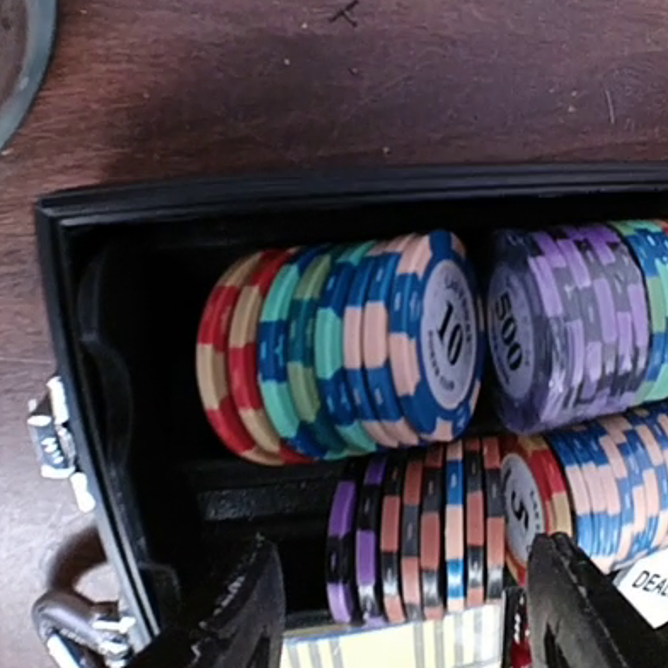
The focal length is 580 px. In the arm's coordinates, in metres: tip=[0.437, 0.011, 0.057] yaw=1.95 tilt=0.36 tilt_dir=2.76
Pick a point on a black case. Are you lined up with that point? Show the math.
Black case: pixel (133, 258)
Going straight down, the gripper lands at: (401, 555)
Offset right in the picture ≈ -0.042 m
Offset up in the picture ≈ 0.054 m
Picture right, in the arm's axes = (cos(yaw), sin(yaw)) = (cos(1.95), sin(1.95)) = (-0.370, 0.929)
Picture up, in the arm's axes = (-sin(yaw), cos(yaw)) = (-0.929, -0.370)
Move = offset right × picture right + offset up × picture up = -0.042 × (-0.370, 0.929) + 0.054 × (-0.929, -0.370) = (-0.035, -0.059) m
New position = tip + move = (0.437, 0.011) + (-0.035, -0.059) = (0.402, -0.048) m
Length of the move = √((-0.035)² + (-0.059)²) = 0.069 m
Lined up (within 0.02 m)? 0.069 ≥ 0.02, so no
